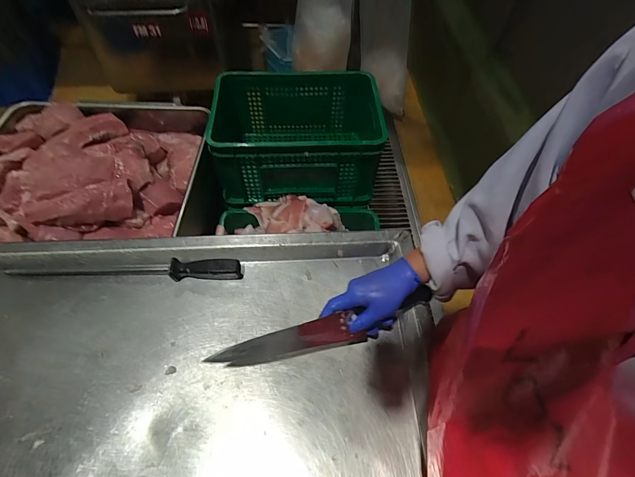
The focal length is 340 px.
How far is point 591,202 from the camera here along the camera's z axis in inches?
8.91

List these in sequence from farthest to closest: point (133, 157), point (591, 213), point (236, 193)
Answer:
point (236, 193) → point (133, 157) → point (591, 213)

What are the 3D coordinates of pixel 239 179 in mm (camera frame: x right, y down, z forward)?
(-242, -184, 1059)

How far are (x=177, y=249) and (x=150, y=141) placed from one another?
24.82 inches

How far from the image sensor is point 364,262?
2.149ft

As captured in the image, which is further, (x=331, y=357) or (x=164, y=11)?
(x=164, y=11)

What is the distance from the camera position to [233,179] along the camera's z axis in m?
1.058

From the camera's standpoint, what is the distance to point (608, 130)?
214 mm

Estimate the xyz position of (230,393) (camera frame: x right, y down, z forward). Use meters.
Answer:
(-0.134, 0.240, 0.533)

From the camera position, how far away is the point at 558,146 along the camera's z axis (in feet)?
1.092

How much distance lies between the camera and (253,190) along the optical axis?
3.634 feet

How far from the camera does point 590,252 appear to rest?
226 mm

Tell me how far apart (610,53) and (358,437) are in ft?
1.736

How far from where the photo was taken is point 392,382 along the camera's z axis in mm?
533

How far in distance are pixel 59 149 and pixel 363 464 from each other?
40.25 inches

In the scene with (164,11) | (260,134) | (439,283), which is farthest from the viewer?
(164,11)

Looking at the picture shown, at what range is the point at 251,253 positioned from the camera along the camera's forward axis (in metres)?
0.644

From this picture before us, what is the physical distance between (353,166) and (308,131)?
0.369 meters

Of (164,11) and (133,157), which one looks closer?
(133,157)

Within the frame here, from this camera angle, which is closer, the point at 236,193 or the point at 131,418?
the point at 131,418

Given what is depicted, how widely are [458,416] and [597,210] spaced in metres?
0.196

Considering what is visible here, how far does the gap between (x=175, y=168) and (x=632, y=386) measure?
1076 mm

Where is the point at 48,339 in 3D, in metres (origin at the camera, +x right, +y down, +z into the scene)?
(-0.439, 0.165, 0.561)
